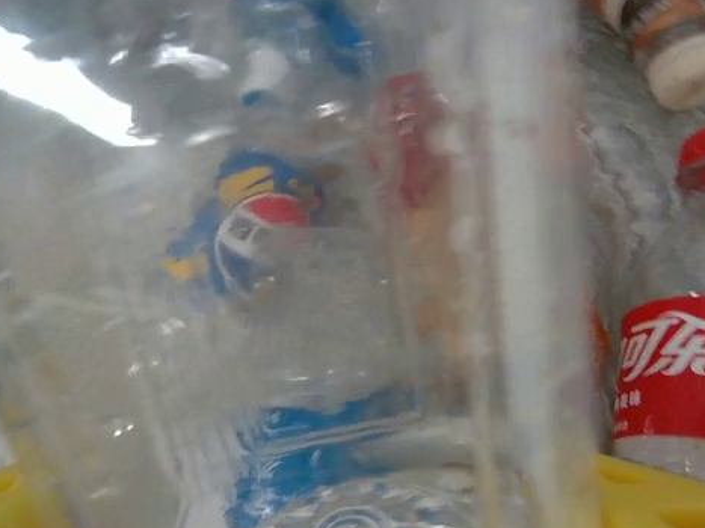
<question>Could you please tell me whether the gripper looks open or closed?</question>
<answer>Apparently open</answer>
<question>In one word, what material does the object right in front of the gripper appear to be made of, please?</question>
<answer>Plastic</answer>
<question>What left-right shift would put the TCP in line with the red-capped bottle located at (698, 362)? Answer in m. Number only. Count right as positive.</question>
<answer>0.12</answer>
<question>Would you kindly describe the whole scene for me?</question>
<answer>A clear, blurry plastic object fills most of the view, with a Pepsi logo and patches of blue and red visible through it. On the right is a bottle with a red cap and a red label with white Chinese characters, and part of a brown item with a whitish end shows at the top right. Yellow parts, probably the gripper's, show at the bottom corners.</answer>
